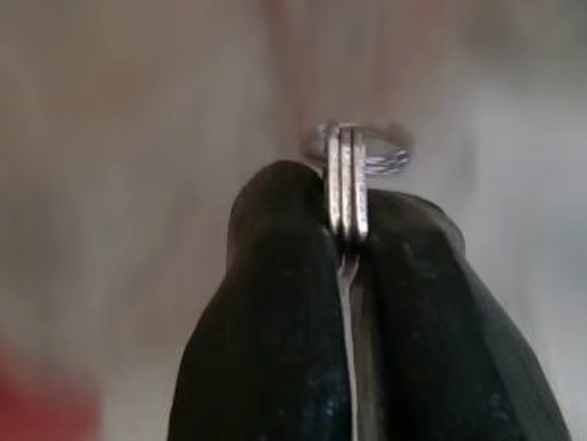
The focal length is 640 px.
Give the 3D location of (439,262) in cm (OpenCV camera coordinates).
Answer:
(1.6, 0.5, 7.1)

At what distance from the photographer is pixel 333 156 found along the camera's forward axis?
0.085 meters

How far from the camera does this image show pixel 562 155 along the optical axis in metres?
0.784

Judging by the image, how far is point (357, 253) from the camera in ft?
0.264

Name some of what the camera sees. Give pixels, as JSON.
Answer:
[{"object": "silver key ring", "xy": [351, 167]}]

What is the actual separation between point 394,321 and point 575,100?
0.829 metres

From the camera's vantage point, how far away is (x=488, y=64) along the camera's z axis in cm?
81.9

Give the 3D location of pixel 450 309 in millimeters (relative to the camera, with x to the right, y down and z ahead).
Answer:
(16, 9, 65)

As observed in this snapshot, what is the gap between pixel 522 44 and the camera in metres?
0.822

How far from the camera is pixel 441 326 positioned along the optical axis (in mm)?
63

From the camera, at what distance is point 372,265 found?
2.94 inches

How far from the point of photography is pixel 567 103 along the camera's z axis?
2.623ft
